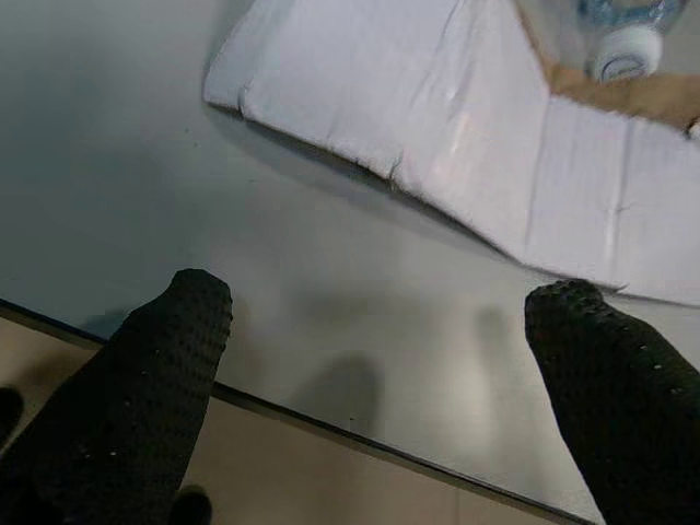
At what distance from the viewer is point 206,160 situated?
0.13 meters

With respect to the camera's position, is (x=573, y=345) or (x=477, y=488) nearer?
(x=573, y=345)

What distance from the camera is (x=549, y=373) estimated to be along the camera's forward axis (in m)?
0.09

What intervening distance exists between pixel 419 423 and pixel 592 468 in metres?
0.06

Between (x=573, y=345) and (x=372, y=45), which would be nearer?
(x=573, y=345)

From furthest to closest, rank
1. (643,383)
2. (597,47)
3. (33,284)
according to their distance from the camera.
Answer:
(597,47) → (33,284) → (643,383)

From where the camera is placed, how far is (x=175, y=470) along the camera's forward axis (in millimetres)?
69

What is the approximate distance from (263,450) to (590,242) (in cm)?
13.4

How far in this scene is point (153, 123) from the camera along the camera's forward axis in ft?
0.43

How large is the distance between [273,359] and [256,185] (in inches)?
2.07

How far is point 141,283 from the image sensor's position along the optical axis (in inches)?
4.49

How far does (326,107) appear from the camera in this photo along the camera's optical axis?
0.434 feet

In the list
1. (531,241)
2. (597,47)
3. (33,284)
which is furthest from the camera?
(597,47)

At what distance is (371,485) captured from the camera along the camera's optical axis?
0.11 meters

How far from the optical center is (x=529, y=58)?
0.579 ft

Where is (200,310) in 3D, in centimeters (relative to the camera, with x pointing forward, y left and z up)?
(8.0, 2.7, -0.9)

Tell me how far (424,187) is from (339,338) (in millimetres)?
52

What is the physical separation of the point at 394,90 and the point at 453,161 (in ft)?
0.10

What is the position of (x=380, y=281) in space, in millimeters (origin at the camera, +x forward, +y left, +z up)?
(135, -9, -7)

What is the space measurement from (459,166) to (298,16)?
2.68 inches

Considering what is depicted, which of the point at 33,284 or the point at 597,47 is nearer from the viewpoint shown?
the point at 33,284

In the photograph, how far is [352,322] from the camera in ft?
0.41

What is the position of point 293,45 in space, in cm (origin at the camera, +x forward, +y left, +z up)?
(13.2, 1.7, 6.4)
